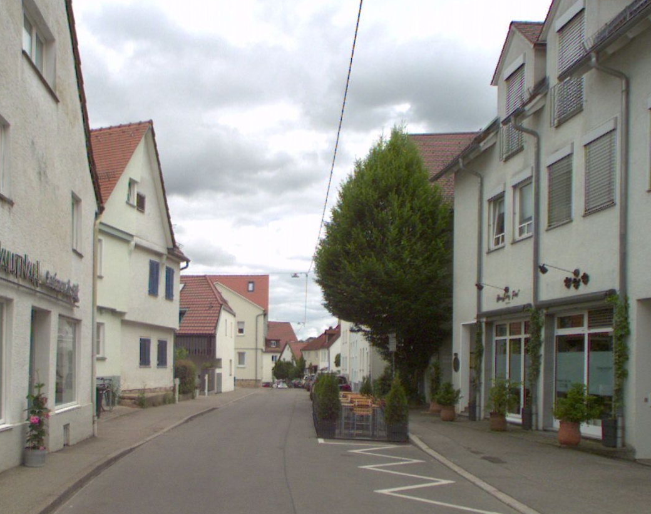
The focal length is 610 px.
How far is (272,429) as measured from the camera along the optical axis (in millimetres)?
15085

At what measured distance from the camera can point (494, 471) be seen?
9.49 m

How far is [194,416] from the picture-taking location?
1839cm

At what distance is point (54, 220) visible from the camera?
377 inches

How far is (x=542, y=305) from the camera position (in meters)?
15.4

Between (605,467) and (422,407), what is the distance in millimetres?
13335

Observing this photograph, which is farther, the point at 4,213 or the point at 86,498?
the point at 4,213

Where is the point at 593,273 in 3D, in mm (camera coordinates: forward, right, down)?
(14210, 5365, 458)

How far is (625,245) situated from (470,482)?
656 centimetres

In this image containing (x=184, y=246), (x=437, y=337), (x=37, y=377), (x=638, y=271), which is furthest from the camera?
(x=184, y=246)

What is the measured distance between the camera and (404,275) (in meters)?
21.3

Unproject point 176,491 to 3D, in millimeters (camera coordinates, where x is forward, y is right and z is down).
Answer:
(6919, -1826, 2801)

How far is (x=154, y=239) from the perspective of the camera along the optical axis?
2269 cm

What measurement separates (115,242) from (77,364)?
32.0ft

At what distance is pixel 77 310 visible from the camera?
35.8 feet

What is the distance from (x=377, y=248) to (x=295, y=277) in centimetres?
1460

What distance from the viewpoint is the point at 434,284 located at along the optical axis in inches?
853

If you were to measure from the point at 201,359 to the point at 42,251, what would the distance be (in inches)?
1272

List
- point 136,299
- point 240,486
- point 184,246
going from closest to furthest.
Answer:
point 240,486 < point 136,299 < point 184,246

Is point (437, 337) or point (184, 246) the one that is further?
point (184, 246)

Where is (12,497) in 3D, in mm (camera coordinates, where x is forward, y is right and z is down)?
(5716, -3349, 2506)

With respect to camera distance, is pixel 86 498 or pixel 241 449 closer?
pixel 86 498

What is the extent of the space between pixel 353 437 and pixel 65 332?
6.85 meters
